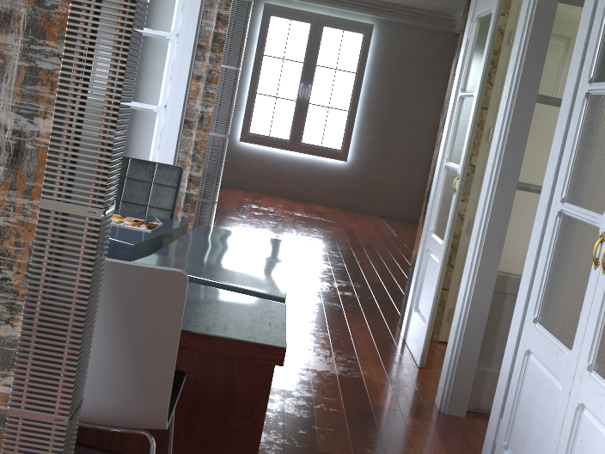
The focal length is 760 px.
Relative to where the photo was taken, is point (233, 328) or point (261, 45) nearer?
point (233, 328)

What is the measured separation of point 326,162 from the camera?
36.4 feet

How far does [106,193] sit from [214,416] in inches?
59.7

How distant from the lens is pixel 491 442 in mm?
2980

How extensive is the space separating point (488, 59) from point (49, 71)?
10.6 ft

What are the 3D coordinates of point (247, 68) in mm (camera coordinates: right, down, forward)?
(-783, -2276, 10838)

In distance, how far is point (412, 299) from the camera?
4889 mm

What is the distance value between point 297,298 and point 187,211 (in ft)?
4.18

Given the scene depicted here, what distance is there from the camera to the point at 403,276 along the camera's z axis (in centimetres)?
699

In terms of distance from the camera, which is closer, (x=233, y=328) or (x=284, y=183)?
(x=233, y=328)

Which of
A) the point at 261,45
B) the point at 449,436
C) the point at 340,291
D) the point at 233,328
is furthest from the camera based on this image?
the point at 261,45

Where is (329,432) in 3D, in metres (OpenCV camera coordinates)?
(0.12, 0.88, 3.30)

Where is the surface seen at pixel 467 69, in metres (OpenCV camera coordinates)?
(1.00, -0.96, 4.57)

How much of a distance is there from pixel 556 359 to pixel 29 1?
6.50ft

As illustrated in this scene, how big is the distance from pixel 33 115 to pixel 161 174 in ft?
8.54

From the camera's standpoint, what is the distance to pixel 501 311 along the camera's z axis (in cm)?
383

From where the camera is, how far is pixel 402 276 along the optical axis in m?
6.98

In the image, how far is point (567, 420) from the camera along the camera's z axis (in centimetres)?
238

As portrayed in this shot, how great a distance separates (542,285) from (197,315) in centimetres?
128

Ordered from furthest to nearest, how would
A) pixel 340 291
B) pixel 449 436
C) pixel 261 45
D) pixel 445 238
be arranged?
pixel 261 45 > pixel 340 291 > pixel 445 238 > pixel 449 436

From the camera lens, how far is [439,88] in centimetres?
1095

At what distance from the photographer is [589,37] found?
8.96 ft

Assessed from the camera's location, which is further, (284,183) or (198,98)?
(284,183)
